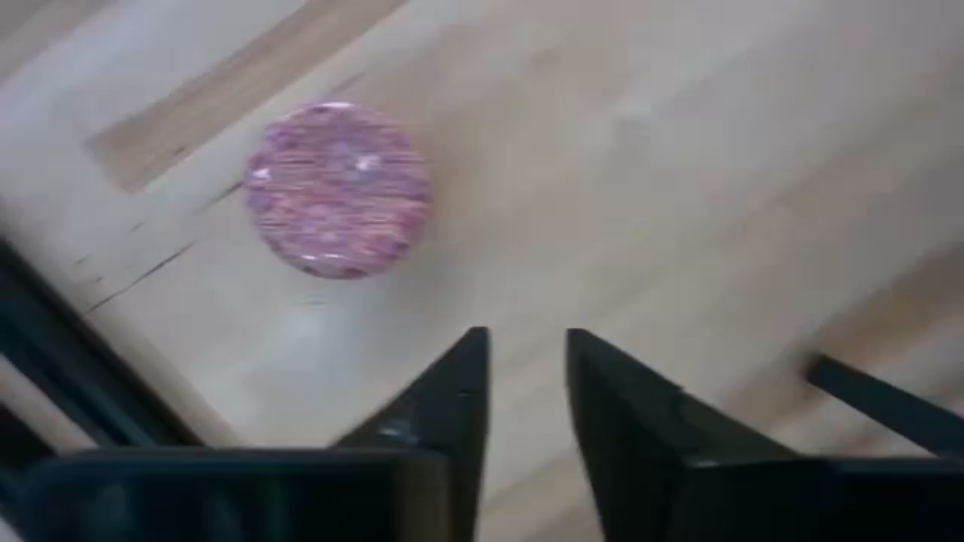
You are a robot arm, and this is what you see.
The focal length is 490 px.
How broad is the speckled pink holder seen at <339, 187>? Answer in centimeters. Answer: 6.1 centimeters.
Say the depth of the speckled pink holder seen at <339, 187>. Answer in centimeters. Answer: 17.1 centimeters.
